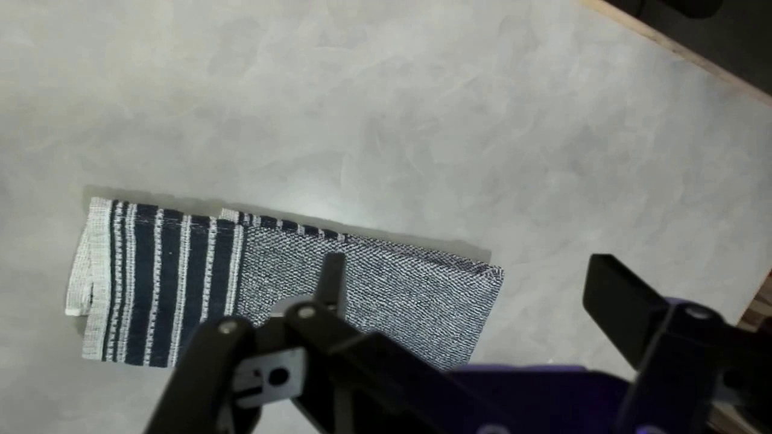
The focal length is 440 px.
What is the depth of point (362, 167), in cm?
39.3
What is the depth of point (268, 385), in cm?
11.2
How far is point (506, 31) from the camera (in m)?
0.388
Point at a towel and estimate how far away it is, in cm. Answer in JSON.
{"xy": [175, 269], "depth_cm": 35.2}
